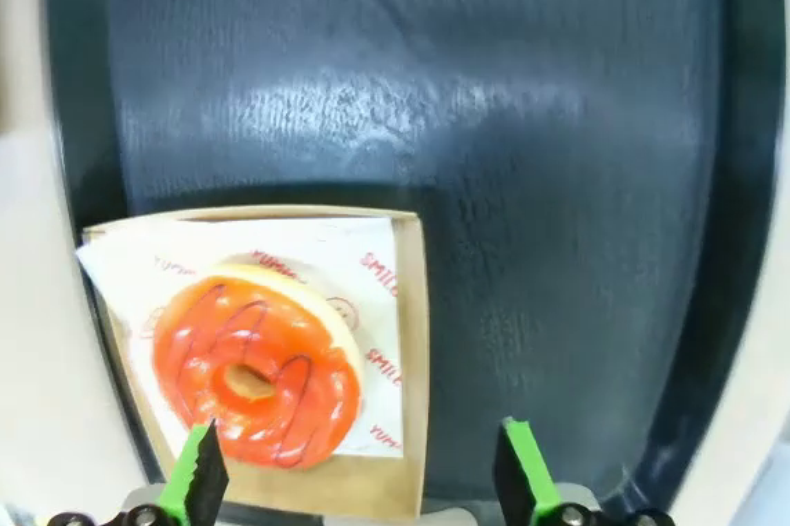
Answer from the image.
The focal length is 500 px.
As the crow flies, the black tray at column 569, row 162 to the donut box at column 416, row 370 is 99 millimetres.
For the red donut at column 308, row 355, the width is 88 millimetres.
